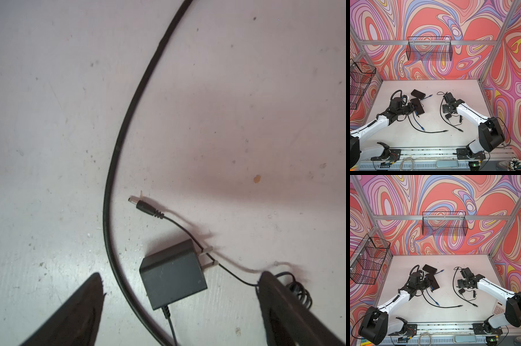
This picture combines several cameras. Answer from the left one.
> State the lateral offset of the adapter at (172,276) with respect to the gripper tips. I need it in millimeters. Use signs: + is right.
-3
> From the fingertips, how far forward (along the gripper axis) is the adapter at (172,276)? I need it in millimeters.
44
